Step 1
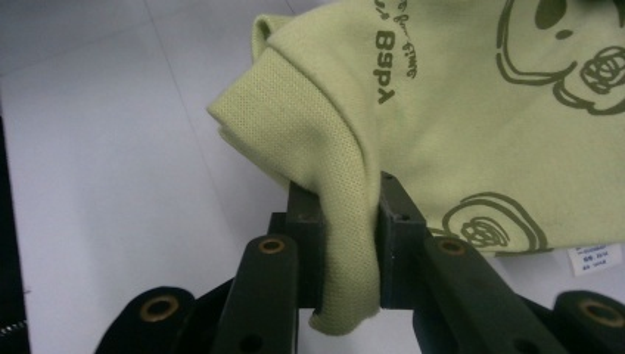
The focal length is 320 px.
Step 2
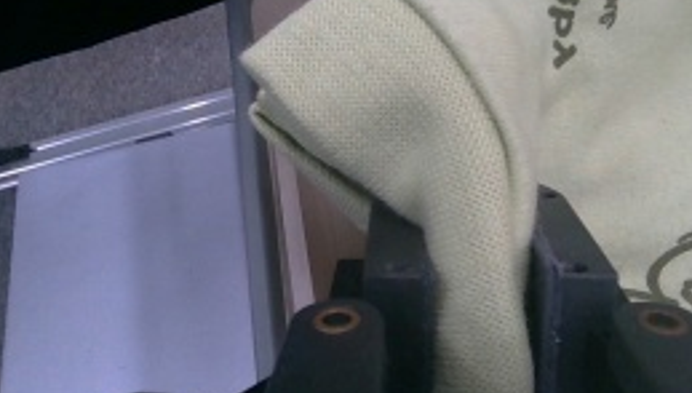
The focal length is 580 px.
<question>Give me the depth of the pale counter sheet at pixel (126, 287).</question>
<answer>approx. 23.5cm</answer>
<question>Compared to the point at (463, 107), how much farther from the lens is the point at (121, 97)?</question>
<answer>approx. 115.5cm</answer>
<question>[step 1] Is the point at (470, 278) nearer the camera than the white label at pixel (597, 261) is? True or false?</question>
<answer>true</answer>
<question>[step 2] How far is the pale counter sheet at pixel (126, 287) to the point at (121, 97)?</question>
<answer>approx. 109.5cm</answer>
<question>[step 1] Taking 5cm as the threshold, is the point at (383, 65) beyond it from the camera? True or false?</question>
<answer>true</answer>
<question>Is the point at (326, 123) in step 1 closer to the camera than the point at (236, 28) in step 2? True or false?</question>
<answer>true</answer>
